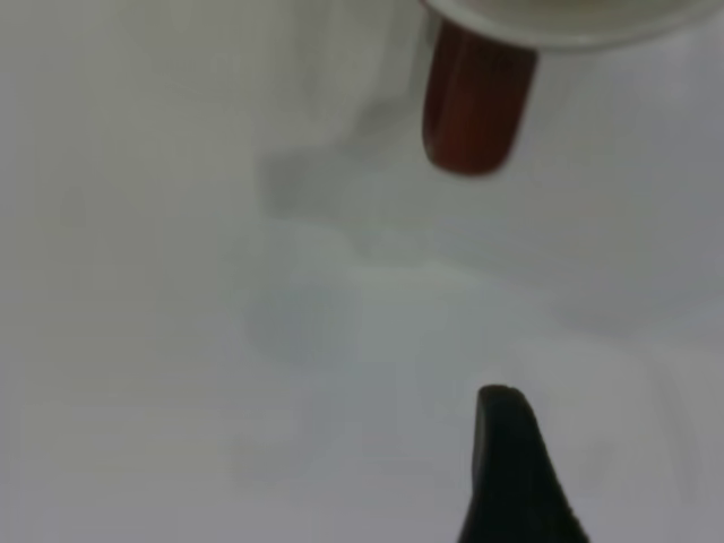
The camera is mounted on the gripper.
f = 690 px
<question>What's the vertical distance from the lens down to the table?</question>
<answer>0.215 metres</answer>
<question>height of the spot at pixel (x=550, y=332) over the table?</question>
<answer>0.000 metres</answer>
